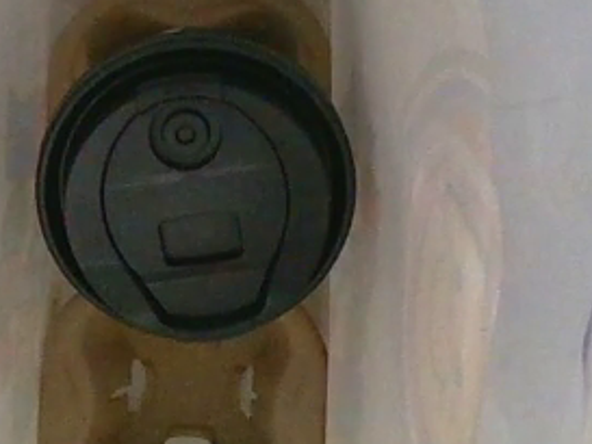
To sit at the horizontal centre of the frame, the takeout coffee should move right.
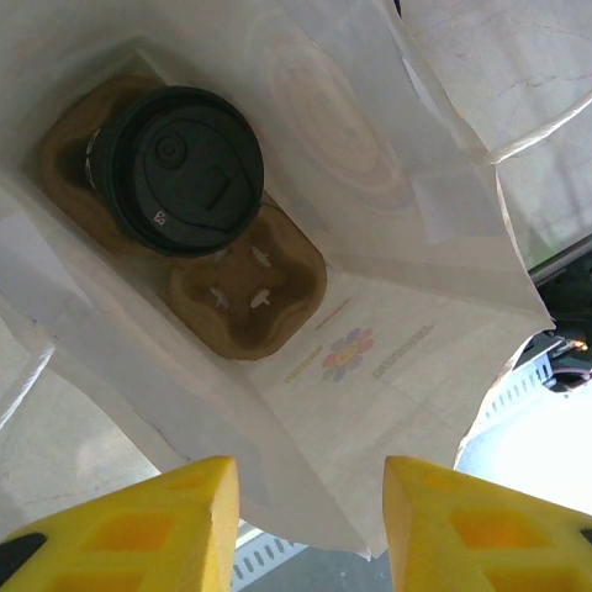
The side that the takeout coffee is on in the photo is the left.
